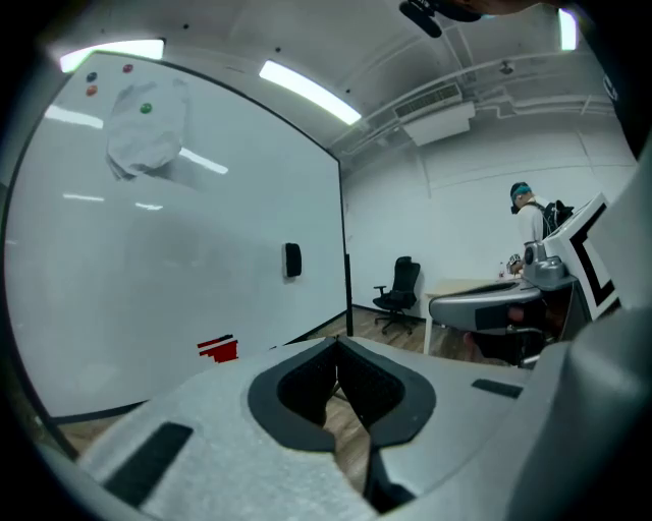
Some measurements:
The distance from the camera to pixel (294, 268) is 0.52 m.
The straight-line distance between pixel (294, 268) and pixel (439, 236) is 2.44 m.
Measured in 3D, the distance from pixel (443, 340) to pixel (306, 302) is 2.09 m.
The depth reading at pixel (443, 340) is 1.62 m.
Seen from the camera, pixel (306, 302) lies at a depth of 0.60 m.
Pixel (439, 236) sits 2.10 m from the camera.
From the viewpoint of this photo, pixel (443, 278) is 2.06 m away.
